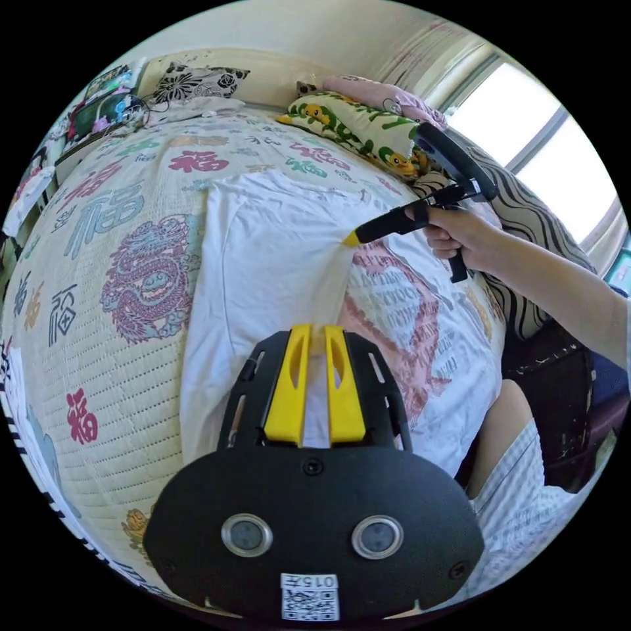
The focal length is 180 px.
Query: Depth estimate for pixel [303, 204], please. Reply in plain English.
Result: In this image, the depth of pixel [303, 204] is roughly 27.5 cm.
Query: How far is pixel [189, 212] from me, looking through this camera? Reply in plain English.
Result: Relative to the camera, pixel [189, 212] sits at a depth of 18.6 cm.
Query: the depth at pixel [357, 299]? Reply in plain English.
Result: The camera is separated from pixel [357, 299] by 22.4 cm.
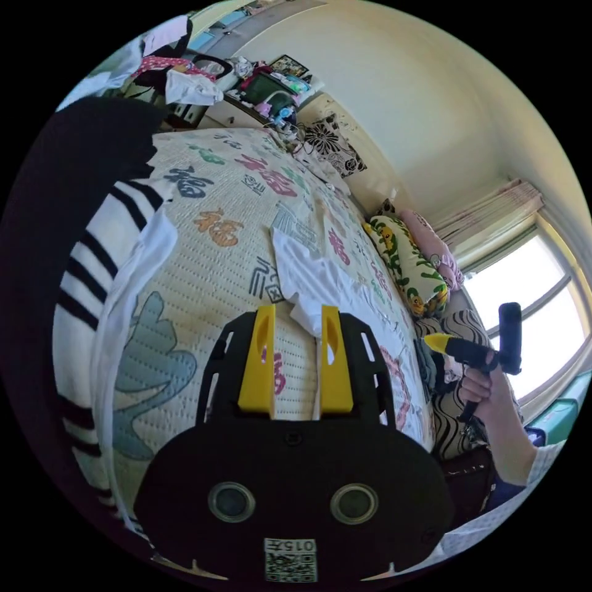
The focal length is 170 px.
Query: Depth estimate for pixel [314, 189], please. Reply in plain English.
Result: In this image, the depth of pixel [314, 189] is roughly 72.6 cm.
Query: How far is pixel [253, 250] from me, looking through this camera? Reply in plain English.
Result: Relative to the camera, pixel [253, 250] sits at a depth of 24.1 cm.
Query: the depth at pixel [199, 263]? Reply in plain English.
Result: The camera is separated from pixel [199, 263] by 17.2 cm.
